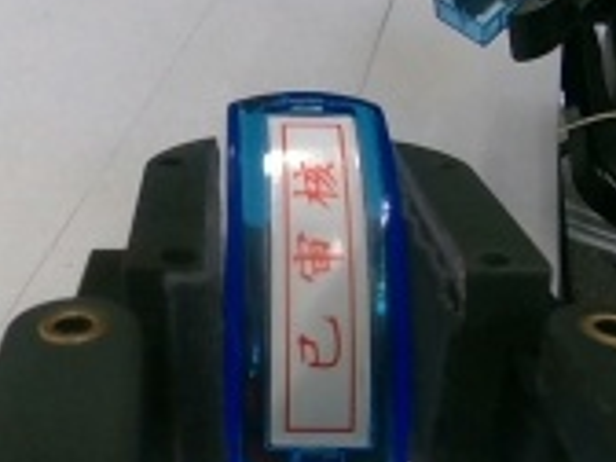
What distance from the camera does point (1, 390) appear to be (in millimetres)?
66

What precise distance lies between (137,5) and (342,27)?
4.50 inches

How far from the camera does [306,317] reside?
8.3cm

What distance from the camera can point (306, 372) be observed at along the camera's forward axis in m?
0.08

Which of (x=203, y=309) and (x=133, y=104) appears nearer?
(x=203, y=309)

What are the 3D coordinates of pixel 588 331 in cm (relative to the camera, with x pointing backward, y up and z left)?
(-8.0, -1.0, -2.7)

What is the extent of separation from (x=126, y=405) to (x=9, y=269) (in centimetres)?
23.7

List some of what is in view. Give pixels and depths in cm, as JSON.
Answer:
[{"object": "blue stamp", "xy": [313, 295], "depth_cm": 8.4}]

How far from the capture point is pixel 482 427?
0.09 metres

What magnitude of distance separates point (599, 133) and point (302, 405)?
0.85 meters

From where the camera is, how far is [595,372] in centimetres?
7.3

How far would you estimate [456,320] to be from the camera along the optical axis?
0.08 m

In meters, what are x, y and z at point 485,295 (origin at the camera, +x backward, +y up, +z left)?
(-0.082, -0.007, -0.018)

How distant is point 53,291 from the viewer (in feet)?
0.92

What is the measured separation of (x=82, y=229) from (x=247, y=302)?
0.777 feet

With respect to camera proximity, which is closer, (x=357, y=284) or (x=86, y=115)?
(x=357, y=284)

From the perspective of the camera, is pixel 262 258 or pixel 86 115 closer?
pixel 262 258

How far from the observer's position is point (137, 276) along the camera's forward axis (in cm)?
8.1
